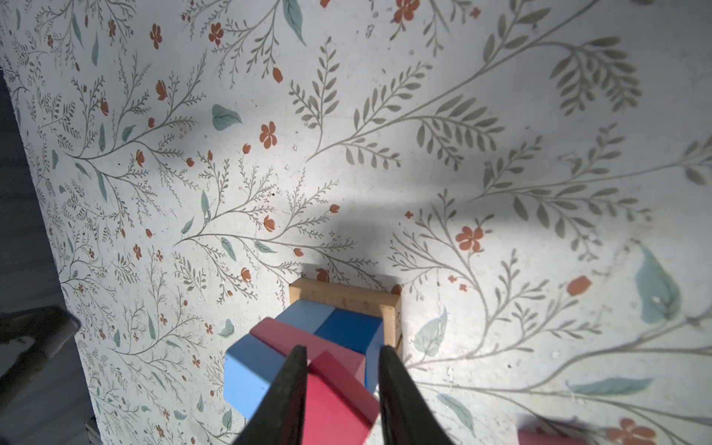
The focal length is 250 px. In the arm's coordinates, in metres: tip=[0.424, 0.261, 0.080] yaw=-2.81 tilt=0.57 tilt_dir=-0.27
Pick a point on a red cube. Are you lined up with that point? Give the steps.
Red cube: pixel (338, 401)
Where the gripper would land: (388, 293)
Offset right in the image ≈ 0.002 m
Offset up in the image ≈ -0.011 m
Image right, in the arm's axes = (cos(yaw), sin(yaw)) = (cos(-2.81), sin(-2.81)) = (-0.946, -0.326)
Image up, in the arm's axes = (-sin(yaw), cos(yaw)) = (0.326, -0.946)
Move = offset right × image right + offset up × image up = 0.002 × (-0.946, -0.326) + (-0.011) × (0.326, -0.946) = (-0.005, 0.010) m
Target = tip + move = (0.424, 0.261) + (-0.005, 0.010) = (0.419, 0.271) m
Distance to move = √((-0.005)² + 0.010²) = 0.011 m
Lined up (within 0.02 m)? 0.011 < 0.02, so yes
